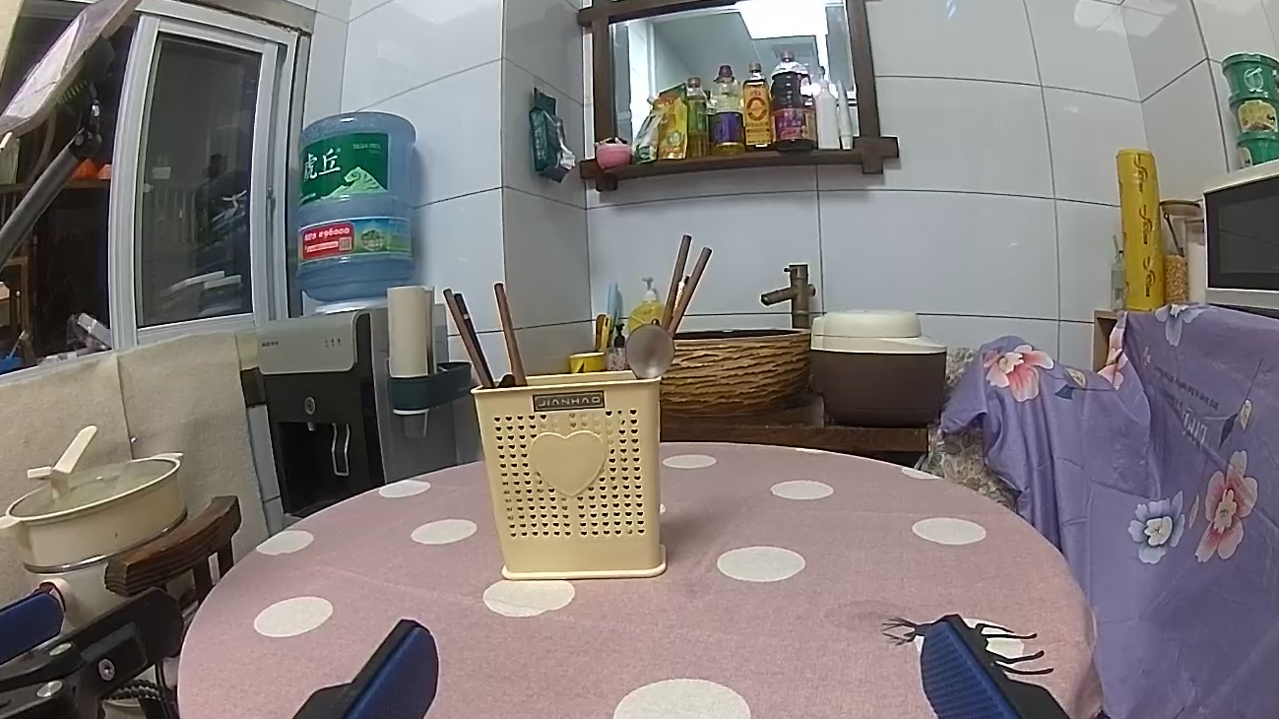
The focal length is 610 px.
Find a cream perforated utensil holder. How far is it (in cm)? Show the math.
Position in the image: (578, 485)
Endpoints: (487, 479), (657, 473)
Apparent span = sqrt((657 - 487)^2 + (479 - 473)^2) = 170 px
Physical span: about 13.2 cm
Depth = focal length * physical span / apparent span = 610 * 13.2 / 170 = 47.4 cm
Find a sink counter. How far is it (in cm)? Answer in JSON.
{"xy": [859, 439], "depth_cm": 96.5}
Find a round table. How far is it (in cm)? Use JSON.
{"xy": [777, 642], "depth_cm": 36.4}
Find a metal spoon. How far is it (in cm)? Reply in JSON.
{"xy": [652, 352], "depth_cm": 44.1}
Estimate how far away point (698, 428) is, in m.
1.047
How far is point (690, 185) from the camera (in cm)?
140.0
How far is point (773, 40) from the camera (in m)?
1.249
